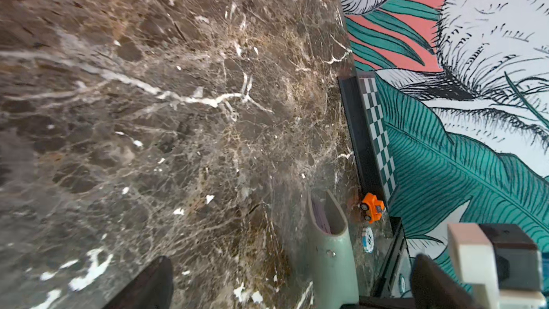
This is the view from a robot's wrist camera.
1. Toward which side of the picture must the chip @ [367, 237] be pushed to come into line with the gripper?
Left.
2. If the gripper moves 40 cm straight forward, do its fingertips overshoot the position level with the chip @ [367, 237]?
Yes.
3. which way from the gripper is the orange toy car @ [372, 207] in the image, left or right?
Right.
